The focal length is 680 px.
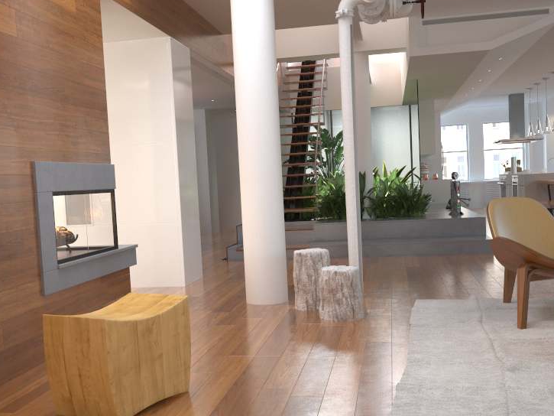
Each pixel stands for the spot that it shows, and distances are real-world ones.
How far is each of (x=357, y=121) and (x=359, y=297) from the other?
5004 millimetres

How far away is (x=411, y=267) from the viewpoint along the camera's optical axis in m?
6.80

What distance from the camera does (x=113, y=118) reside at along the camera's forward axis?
6271 mm

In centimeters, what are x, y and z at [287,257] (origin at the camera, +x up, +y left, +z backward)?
(-59, -13, -808)

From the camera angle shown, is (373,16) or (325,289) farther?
(373,16)

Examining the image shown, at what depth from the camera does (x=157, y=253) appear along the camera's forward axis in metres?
6.26

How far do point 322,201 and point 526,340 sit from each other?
5652 mm

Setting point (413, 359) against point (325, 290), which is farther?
point (325, 290)

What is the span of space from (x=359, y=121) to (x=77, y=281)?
575cm

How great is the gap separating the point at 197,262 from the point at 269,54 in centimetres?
242

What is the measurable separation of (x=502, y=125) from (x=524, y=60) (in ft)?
24.2

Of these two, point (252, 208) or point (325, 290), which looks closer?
point (325, 290)

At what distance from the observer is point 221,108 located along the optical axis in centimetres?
1286

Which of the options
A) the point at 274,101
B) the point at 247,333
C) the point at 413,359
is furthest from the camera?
the point at 274,101

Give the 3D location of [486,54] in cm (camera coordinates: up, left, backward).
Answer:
(178, -243, -801)

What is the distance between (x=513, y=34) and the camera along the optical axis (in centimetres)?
764

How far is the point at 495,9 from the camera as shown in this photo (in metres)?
7.70

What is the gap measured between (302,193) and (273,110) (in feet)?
16.8

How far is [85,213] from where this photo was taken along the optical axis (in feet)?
14.0

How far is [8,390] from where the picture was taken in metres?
3.15

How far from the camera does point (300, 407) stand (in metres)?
2.73

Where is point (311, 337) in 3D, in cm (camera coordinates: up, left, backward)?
(-76, -20, -395)

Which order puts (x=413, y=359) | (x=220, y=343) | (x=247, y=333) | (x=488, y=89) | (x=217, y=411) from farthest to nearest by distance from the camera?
(x=488, y=89) > (x=247, y=333) > (x=220, y=343) > (x=413, y=359) > (x=217, y=411)
